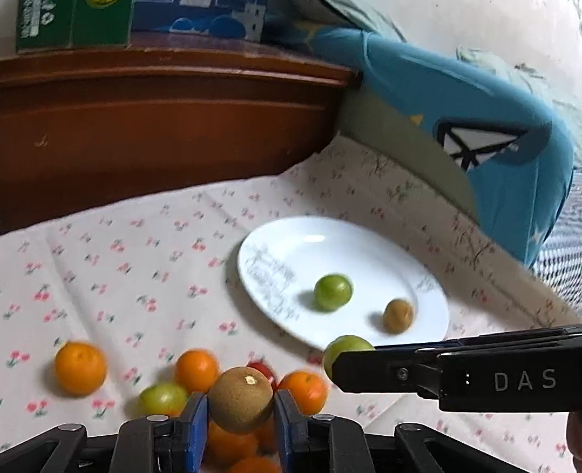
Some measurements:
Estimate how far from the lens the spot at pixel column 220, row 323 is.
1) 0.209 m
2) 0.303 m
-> 2
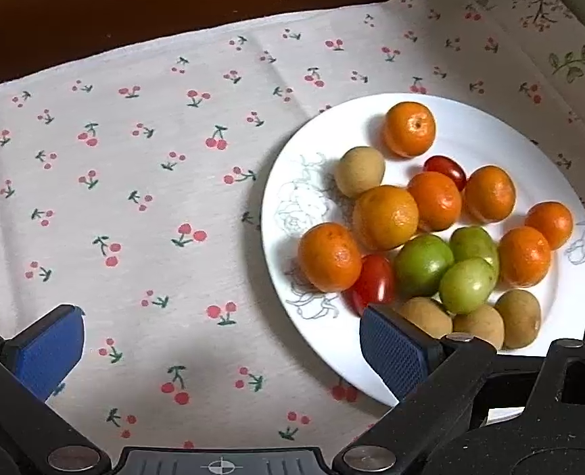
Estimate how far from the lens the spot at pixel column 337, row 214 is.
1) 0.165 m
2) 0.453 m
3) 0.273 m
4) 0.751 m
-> 3
